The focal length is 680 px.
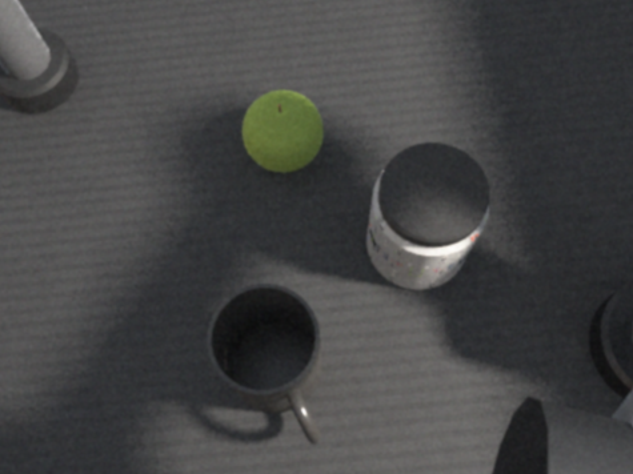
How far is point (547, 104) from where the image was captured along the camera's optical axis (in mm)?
649

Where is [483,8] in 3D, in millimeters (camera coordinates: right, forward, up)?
(166, 689, 227)

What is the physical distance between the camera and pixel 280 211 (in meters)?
0.615

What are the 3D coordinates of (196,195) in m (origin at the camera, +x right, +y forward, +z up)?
(-0.111, 0.622, 0.039)

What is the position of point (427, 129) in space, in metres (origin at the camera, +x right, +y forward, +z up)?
(0.103, 0.642, 0.100)

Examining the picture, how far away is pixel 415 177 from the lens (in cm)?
50.0

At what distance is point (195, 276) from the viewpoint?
23.38 inches

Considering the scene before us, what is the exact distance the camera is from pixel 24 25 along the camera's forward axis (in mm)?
586

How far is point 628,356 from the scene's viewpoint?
52.7cm

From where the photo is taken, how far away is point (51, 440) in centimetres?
54.5

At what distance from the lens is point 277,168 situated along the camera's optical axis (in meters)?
0.595

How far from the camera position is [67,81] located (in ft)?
2.114
